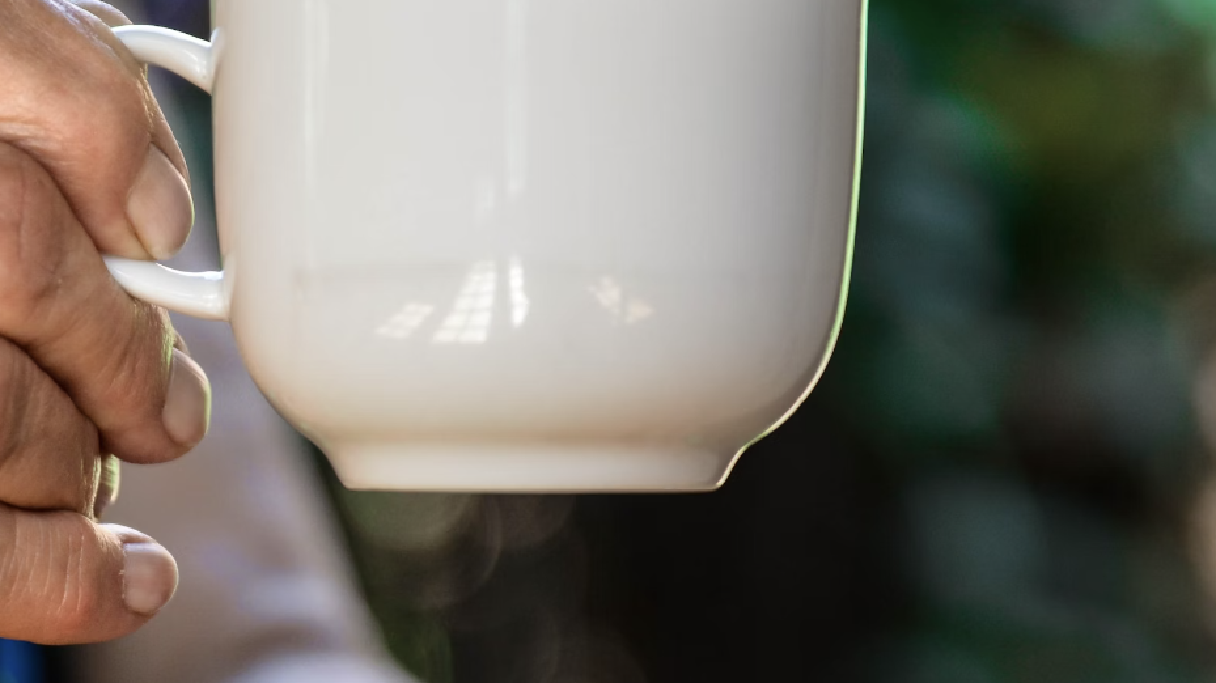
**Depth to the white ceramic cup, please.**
32.8cm

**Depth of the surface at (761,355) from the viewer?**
34.3cm

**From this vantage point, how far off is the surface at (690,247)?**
33.2cm

